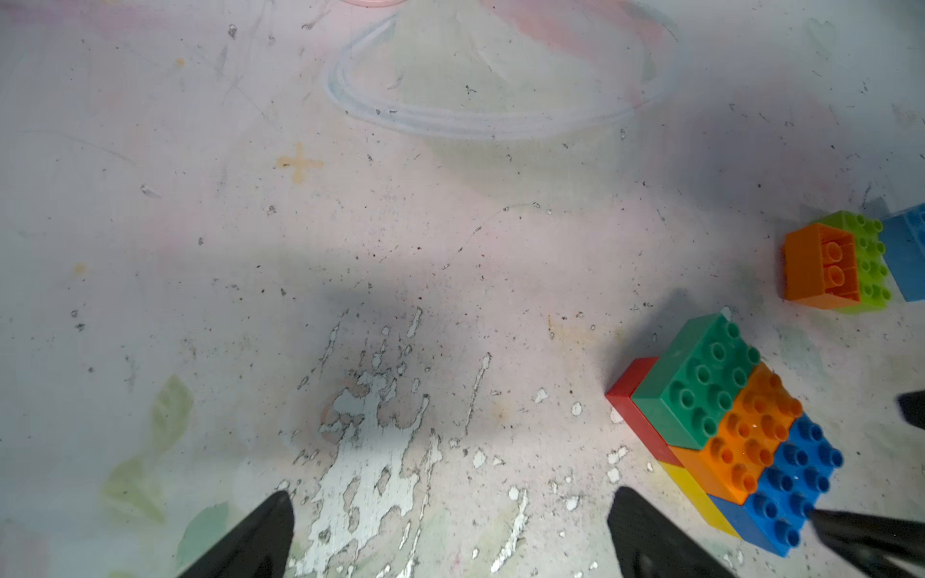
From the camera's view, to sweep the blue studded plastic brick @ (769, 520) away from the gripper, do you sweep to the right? yes
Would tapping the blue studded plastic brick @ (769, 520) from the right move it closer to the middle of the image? yes
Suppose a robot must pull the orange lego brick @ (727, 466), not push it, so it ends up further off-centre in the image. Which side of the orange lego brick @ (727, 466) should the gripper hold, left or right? right
